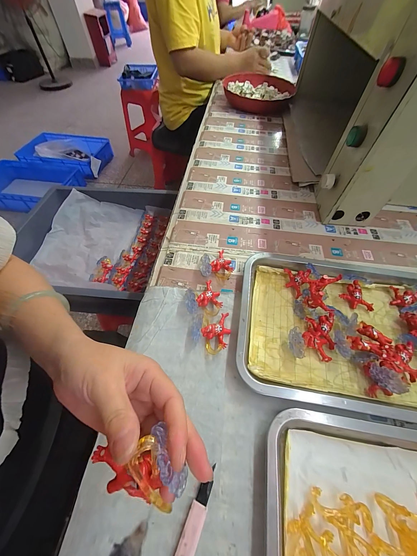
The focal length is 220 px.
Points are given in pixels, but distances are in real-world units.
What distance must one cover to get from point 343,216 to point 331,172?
0.282ft

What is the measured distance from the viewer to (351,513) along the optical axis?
0.200 meters

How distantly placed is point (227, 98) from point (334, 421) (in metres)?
0.972

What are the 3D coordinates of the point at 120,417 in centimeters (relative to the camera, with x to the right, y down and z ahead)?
(-5.4, 8.6, 13.3)

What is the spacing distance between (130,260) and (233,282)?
0.423 metres

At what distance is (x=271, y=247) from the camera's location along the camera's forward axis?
15.61 inches

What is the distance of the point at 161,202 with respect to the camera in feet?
2.502

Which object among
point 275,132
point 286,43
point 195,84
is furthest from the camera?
point 286,43

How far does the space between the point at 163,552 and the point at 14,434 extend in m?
0.174

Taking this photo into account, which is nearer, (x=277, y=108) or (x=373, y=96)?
(x=373, y=96)

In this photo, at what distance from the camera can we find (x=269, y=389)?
0.248m

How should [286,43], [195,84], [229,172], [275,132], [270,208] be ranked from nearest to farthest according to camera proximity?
[270,208] → [229,172] → [275,132] → [195,84] → [286,43]

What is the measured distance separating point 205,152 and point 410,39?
410mm

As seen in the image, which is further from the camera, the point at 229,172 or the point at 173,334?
the point at 229,172

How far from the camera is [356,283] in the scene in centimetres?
33.3

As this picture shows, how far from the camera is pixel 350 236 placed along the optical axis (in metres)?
0.421

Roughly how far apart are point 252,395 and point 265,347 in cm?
6.3

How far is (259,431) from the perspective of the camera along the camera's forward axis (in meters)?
0.244

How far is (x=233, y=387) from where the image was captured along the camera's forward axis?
26.8 cm

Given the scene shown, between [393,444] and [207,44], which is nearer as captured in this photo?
[393,444]

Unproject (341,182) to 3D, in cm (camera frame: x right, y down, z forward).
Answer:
(24.7, -17.8, 40.1)

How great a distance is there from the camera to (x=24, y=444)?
212mm

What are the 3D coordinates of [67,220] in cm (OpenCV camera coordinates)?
(-48.4, -19.8, 74.5)
